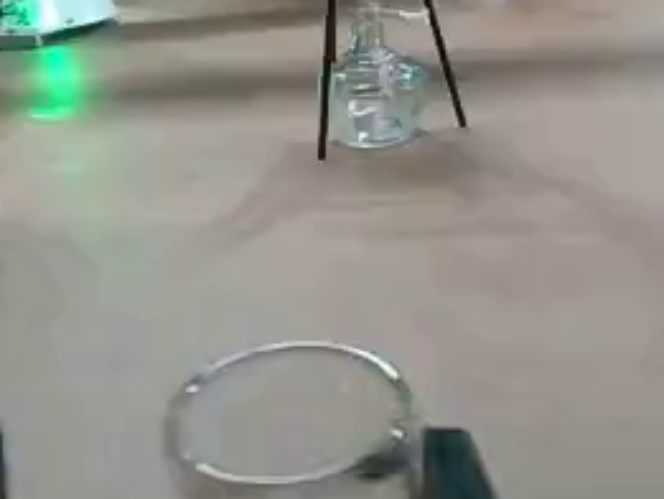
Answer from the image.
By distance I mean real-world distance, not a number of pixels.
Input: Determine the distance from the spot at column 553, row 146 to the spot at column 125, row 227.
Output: 28.6 cm
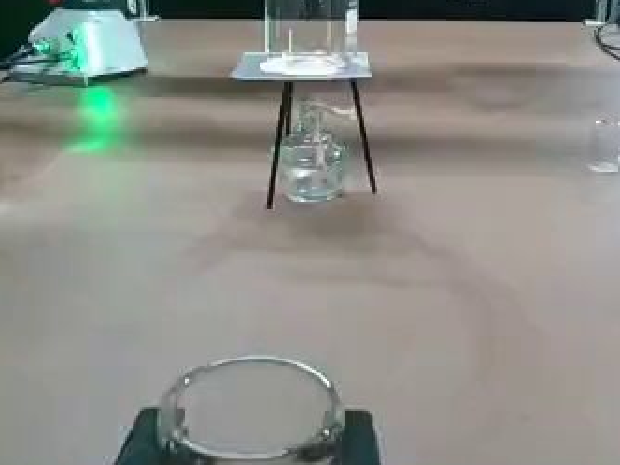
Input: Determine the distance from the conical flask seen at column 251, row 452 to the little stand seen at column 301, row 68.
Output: 55.2 cm
